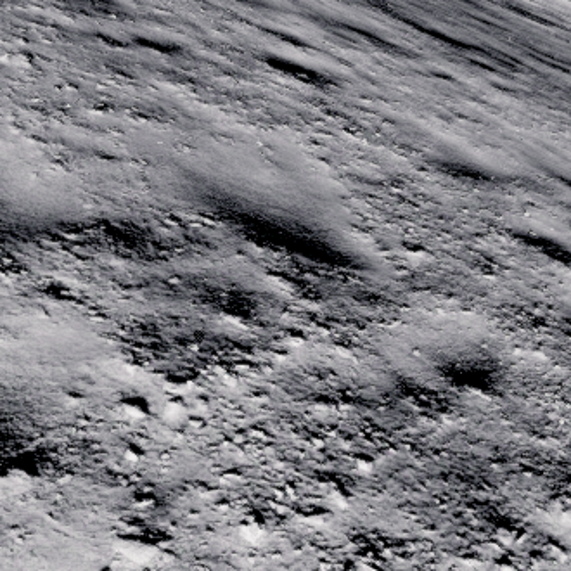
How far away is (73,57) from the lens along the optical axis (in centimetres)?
452

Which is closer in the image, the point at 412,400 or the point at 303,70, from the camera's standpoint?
the point at 412,400

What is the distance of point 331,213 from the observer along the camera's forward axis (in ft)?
12.5

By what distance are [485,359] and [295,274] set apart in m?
1.20

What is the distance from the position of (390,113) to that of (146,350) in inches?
163

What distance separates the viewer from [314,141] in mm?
4618

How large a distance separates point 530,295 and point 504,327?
55cm

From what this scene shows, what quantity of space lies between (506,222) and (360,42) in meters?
4.24

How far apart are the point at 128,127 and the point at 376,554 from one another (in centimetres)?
311

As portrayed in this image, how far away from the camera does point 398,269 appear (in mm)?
3519

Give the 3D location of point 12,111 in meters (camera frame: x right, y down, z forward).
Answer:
(-1.64, -1.09, 3.70)

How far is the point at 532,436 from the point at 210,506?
5.33 feet

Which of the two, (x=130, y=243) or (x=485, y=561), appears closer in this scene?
(x=485, y=561)

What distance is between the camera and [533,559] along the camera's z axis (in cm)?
219

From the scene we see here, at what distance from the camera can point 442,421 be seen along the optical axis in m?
2.63

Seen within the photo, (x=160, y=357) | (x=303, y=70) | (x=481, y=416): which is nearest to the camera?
(x=160, y=357)

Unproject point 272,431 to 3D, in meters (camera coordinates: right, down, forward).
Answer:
(-0.03, 0.60, 2.38)

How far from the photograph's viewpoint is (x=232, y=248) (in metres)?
3.24

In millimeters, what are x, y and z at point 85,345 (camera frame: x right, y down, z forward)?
(-800, 236, 2489)

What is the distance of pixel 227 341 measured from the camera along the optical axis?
269 cm

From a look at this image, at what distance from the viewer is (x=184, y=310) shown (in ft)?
9.10

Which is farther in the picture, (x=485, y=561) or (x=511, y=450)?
(x=511, y=450)

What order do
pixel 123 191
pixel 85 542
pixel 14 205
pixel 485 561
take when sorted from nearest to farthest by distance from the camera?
1. pixel 85 542
2. pixel 485 561
3. pixel 14 205
4. pixel 123 191
